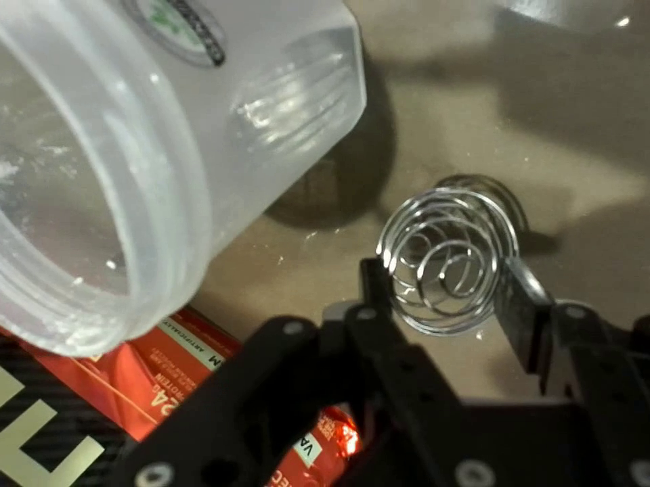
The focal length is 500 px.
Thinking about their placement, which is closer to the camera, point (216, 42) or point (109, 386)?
point (216, 42)

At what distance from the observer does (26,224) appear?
0.144 m

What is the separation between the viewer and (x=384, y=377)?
9.4cm

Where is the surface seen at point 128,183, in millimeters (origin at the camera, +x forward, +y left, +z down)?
(90, 35, -11)

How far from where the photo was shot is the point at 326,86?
167 millimetres

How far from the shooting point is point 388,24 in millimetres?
184

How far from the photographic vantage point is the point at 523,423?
0.294ft

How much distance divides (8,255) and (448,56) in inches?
6.02

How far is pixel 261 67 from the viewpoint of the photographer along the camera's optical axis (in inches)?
5.11

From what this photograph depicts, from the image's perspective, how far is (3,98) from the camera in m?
0.147

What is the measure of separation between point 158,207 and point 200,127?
21mm

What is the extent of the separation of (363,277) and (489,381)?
0.127 m

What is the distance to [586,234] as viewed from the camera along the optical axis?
18.6cm

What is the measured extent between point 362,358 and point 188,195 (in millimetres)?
50

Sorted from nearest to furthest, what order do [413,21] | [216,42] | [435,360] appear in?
1. [216,42]
2. [413,21]
3. [435,360]

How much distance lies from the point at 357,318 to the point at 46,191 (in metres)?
0.099

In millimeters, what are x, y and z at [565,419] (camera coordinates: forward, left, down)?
(90, -45, 33)

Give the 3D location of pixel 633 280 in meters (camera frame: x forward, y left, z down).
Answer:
(0.185, -0.119, 0.014)

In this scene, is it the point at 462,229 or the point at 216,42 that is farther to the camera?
the point at 462,229

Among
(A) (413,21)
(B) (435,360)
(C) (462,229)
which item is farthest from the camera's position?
(B) (435,360)

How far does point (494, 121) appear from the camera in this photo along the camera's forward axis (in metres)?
0.182

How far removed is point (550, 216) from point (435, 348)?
0.094m
